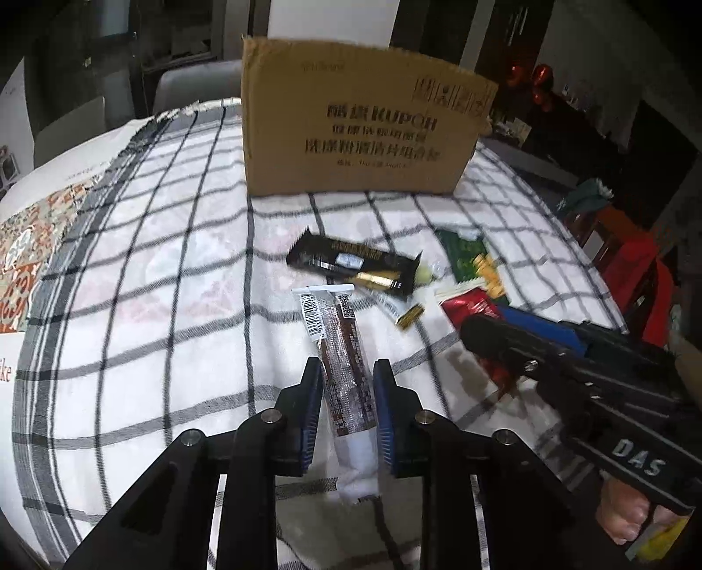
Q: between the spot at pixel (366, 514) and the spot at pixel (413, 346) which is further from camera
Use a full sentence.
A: Depth comparison of the spot at pixel (366, 514) and the spot at pixel (413, 346): the farther is the spot at pixel (413, 346).
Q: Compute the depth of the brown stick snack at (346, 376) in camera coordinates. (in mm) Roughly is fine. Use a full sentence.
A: The brown stick snack at (346, 376) has a depth from the camera of 113 mm.
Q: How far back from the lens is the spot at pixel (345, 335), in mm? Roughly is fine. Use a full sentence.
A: The distance from the camera to the spot at pixel (345, 335) is 120 mm.
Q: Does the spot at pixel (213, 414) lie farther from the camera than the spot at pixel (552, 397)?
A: yes
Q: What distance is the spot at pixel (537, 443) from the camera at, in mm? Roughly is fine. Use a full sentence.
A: Measured from the camera, the spot at pixel (537, 443) is 137 mm away.
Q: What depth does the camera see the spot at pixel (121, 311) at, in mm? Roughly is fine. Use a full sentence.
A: The range from the camera to the spot at pixel (121, 311) is 148 mm.
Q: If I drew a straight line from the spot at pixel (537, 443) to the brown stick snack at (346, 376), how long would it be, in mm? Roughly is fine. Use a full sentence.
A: The brown stick snack at (346, 376) lies at a distance from the spot at pixel (537, 443) of about 156 mm.
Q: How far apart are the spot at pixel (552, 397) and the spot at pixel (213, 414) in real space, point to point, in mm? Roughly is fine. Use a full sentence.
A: The Euclidean distance from the spot at pixel (552, 397) to the spot at pixel (213, 414) measures 159 mm.
